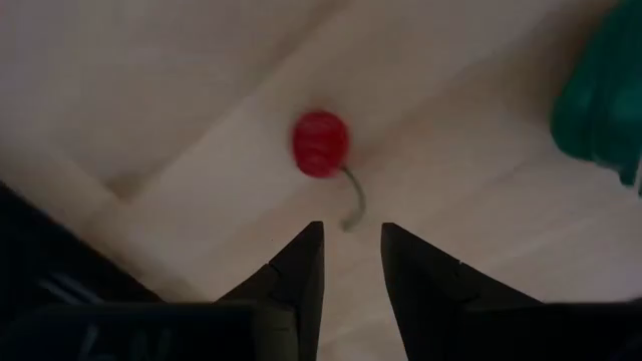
Check whether the red cherry sits less than 0.67 inches away from the jaw tips.
Answer: No.
